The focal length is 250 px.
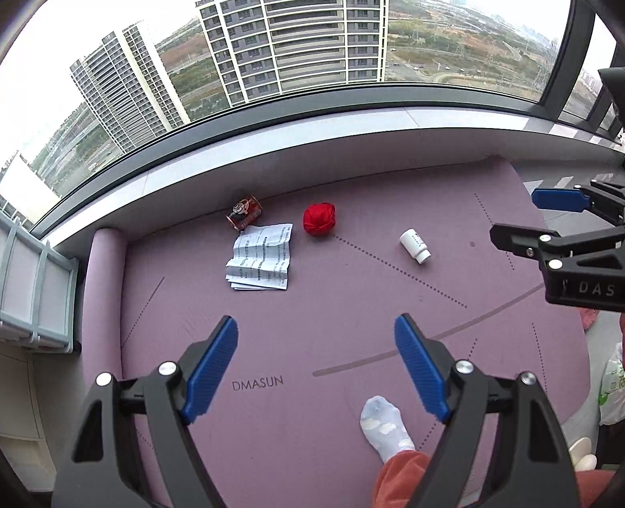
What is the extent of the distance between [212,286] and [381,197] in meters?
0.53

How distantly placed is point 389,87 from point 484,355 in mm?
801

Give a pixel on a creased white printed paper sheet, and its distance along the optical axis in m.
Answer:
[261, 258], 0.621 m

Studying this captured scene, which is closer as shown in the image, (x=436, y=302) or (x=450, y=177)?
(x=436, y=302)

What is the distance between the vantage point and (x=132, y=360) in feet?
1.74

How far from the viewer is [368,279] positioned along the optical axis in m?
0.58

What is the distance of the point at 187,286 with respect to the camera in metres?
0.61

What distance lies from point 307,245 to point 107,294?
62.3 centimetres

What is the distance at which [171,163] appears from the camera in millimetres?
589

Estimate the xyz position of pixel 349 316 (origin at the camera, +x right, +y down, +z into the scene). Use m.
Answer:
(0.086, 0.143, 0.546)

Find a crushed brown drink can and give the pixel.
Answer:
(244, 211)

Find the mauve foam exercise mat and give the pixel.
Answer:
(298, 316)

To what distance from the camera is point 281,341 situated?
536 millimetres

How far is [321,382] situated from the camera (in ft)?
1.60

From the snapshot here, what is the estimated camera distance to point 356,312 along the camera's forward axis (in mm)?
547

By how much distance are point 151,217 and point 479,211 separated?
1.02 m

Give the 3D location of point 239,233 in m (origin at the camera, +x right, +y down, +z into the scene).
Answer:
(-0.204, -0.056, 0.662)

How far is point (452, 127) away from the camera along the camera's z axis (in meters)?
0.56

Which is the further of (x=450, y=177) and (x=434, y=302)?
(x=450, y=177)

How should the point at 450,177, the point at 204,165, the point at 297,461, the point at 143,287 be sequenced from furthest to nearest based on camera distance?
the point at 450,177
the point at 143,287
the point at 204,165
the point at 297,461
